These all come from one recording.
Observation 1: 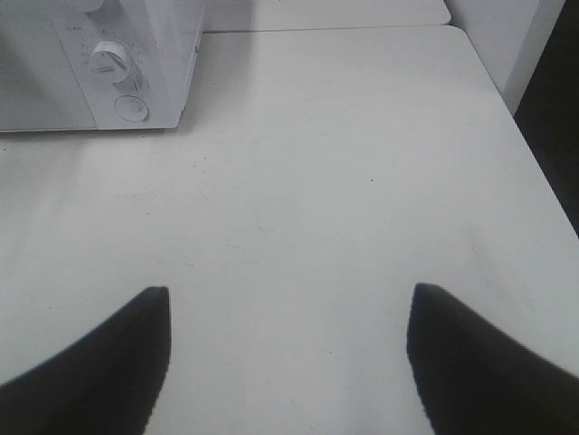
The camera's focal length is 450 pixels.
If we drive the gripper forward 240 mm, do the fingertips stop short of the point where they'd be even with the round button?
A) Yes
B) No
A) Yes
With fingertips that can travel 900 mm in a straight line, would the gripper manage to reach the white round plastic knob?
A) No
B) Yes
B) Yes
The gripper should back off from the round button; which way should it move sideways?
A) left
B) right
B) right
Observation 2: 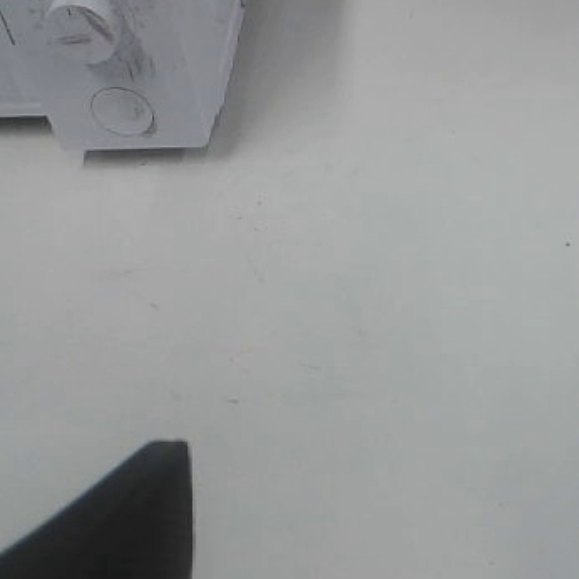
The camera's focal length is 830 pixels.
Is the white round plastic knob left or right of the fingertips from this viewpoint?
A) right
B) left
B) left
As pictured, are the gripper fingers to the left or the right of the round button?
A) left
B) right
B) right
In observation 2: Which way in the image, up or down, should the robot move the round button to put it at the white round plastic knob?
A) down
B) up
B) up
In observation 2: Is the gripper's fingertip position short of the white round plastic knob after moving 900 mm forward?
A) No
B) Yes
A) No
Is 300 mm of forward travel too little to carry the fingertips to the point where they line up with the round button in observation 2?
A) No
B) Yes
B) Yes
